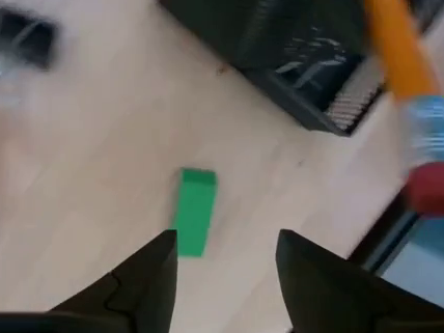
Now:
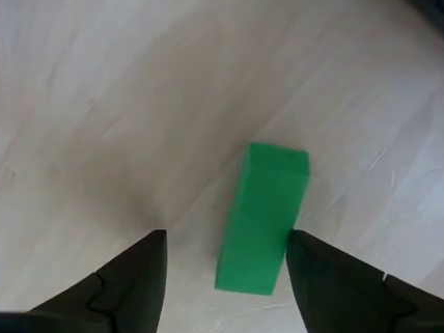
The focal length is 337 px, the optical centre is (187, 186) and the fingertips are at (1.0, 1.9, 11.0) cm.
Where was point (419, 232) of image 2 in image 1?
[282, 214]
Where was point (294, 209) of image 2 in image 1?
[211, 202]
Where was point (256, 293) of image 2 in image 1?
[192, 255]
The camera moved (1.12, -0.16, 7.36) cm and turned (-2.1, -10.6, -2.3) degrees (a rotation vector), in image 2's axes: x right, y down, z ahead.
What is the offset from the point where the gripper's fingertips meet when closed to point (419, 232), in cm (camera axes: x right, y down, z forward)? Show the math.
Match in image 1: (282, 214)
Lens distortion: small
Corrected for the turn = (282, 214) rotated by (2.1, 10.6, 2.3) degrees = (352, 209)
Shift in x = 352 - 419 = -67 px
Pixels from centre = 352 - 187 = 165 px
Depth = (focal length * move right - pixels from centre * move ahead) / shift = (337 * 1.12 - 165 * 7.36) / (-67) = (377.44 - 1214.4) / (-67) = -836.96 / (-67) = 12.5 cm
Right of the camera = (x - centre x) * depth / focal length = (419 - 187) * 12.5 / 337 = 8.6 cm
Down from the camera = (y - centre y) * depth / focal length = (232 - 186) * 12.5 / 337 = 1.7 cm
From the fingertips = (right, down, depth) - fingertips = (8.6, 1.7, 12.5) - (1.0, 1.9, 11.0) = (7.6, -0.2, 1.5) cm
Would closing now pinch that exact spot? no
